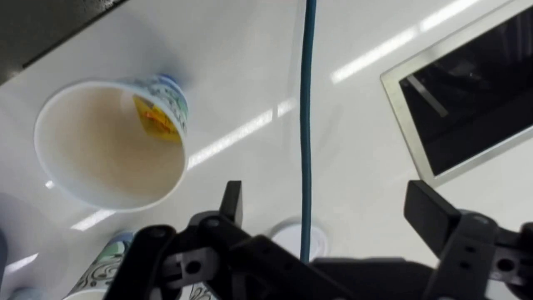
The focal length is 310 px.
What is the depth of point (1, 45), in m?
1.051
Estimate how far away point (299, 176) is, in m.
0.396
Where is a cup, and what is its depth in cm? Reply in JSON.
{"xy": [113, 166], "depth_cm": 23.8}
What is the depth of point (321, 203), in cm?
41.7
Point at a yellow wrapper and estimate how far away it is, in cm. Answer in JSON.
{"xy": [160, 128], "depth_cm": 27.1}
